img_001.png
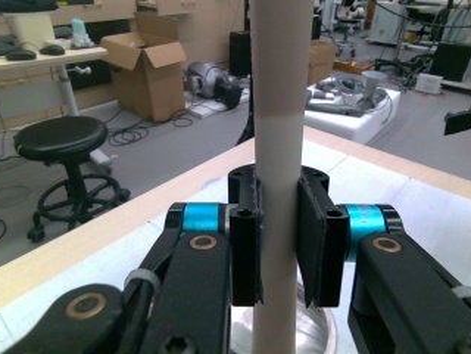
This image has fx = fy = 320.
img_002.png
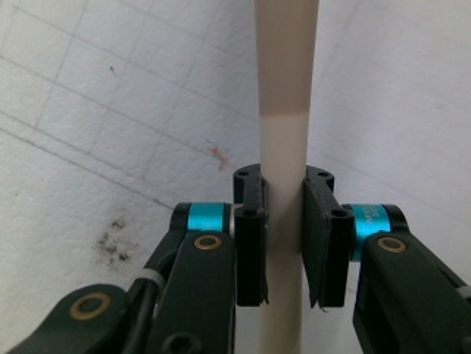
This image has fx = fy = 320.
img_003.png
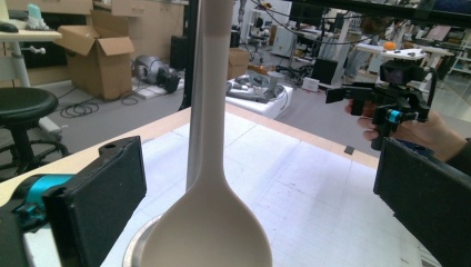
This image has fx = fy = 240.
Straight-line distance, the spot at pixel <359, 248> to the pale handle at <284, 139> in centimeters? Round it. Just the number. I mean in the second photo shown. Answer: 3
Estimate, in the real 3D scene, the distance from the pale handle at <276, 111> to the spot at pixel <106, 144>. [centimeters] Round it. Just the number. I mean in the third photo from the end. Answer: 217
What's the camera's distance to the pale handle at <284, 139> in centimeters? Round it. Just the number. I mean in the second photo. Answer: 9
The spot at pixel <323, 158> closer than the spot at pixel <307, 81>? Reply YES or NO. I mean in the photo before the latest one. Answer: NO
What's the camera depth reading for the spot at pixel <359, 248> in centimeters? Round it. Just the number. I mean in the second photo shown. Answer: 8
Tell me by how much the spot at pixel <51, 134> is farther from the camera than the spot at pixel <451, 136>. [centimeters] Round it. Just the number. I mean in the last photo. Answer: 110
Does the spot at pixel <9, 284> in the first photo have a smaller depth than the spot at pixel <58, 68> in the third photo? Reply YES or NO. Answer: YES
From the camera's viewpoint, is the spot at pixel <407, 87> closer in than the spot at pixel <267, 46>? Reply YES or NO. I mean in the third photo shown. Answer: YES
